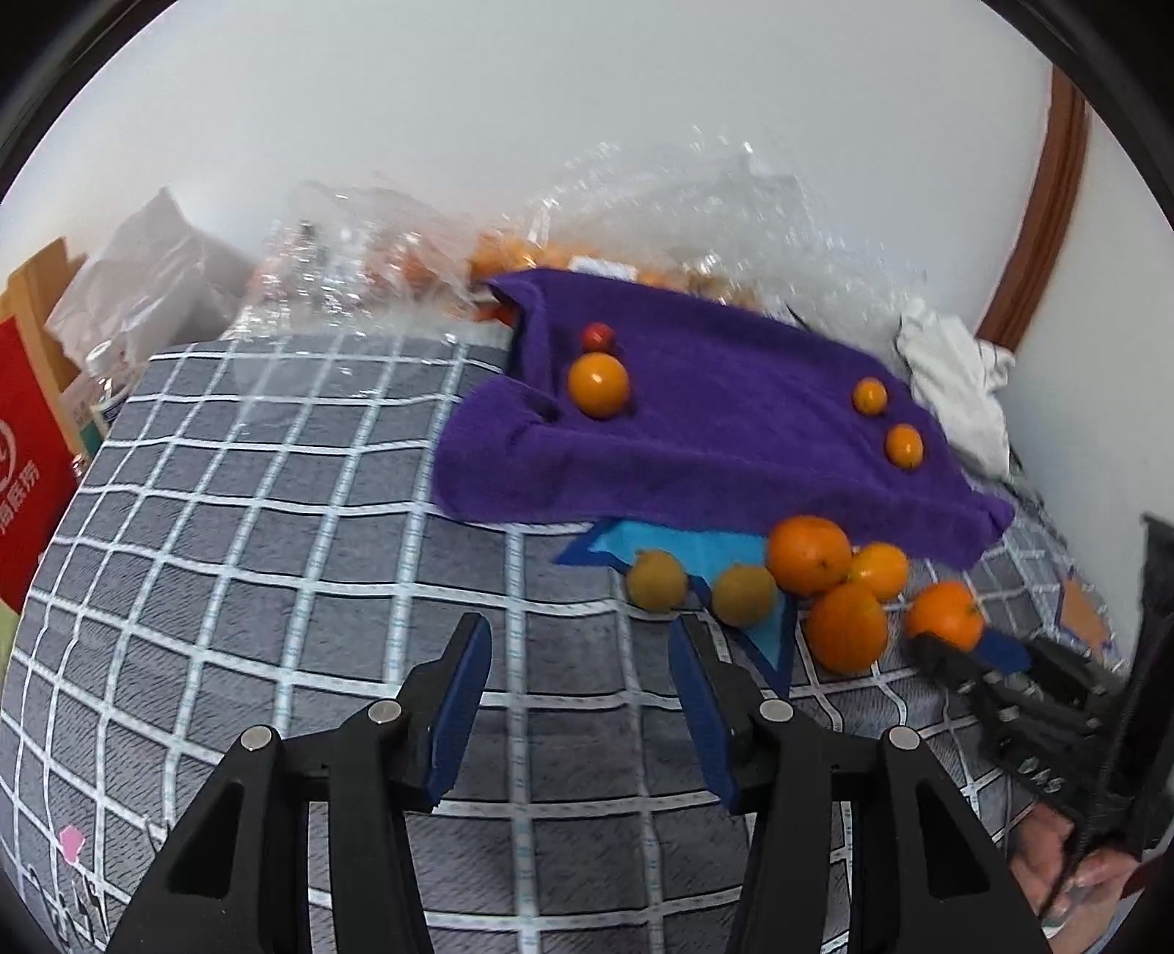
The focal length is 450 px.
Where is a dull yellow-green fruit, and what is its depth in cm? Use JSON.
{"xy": [743, 591], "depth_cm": 16.8}
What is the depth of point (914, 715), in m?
0.153
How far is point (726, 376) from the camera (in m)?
0.308
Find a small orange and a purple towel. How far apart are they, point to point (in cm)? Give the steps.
Small orange: at (596, 379), depth ≈ 23.0 cm
Purple towel: at (739, 432), depth ≈ 26.3 cm
Offset in the image plane ≈ 9.2 cm
Depth offset = 26.3 - 23.0 = 3.3 cm
Straight-line distance = √(offset in the image plane² + depth offset²) = √(9.2² + 3.3²) = 9.8 cm
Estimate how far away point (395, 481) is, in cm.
19.3
